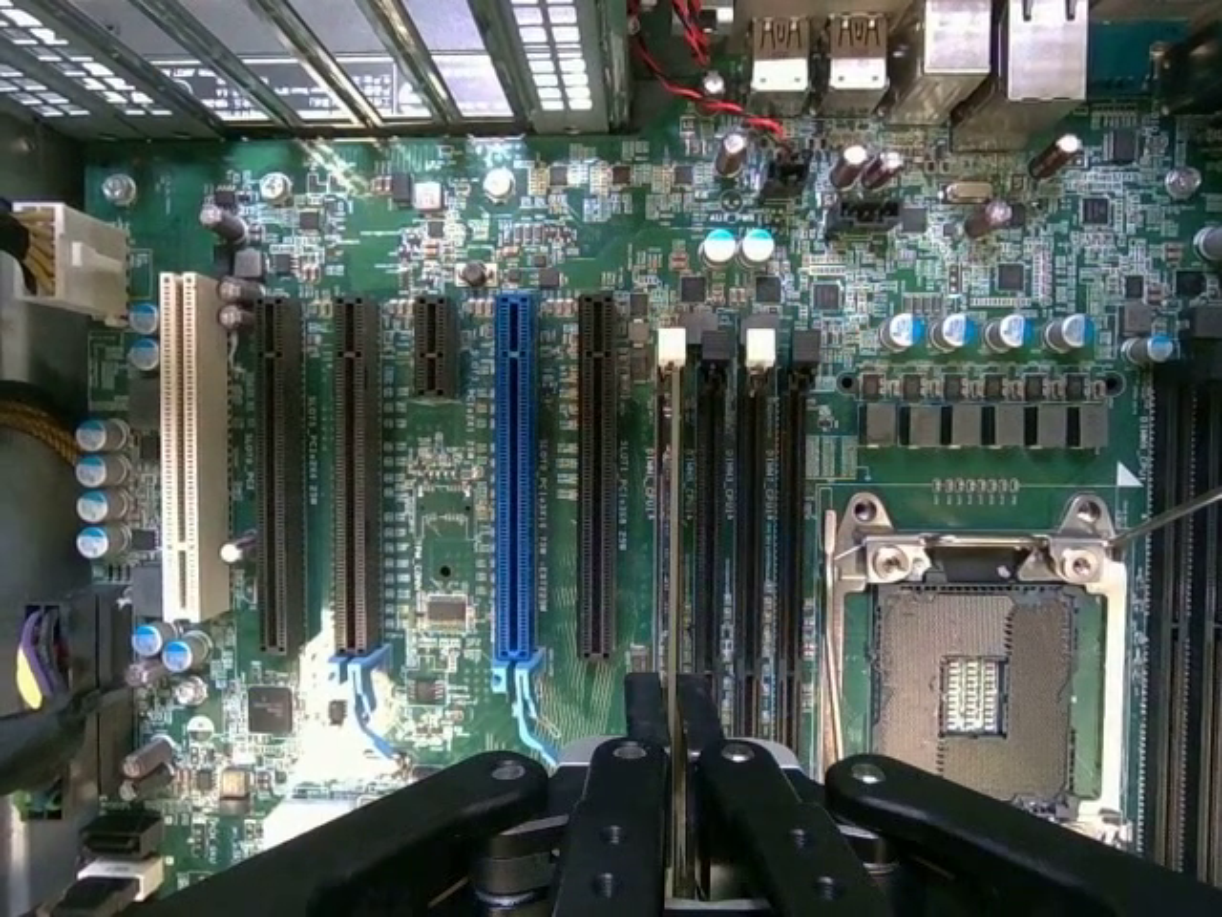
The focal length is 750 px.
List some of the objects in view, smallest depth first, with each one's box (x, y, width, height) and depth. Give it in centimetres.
1. white plastic connector: [745, 327, 32, 46], 17.3 cm
2. red wire: [634, 36, 151, 103], 17.4 cm
3. white plastic connector: [657, 327, 30, 42], 17.4 cm
4. white plastic connector: [13, 203, 115, 120], 17.7 cm
5. white plastic connector: [160, 273, 71, 350], 18.1 cm
6. green motherboard: [88, 103, 1134, 783], 18.9 cm
7. white plastic connector: [76, 856, 88, 46], 19.7 cm

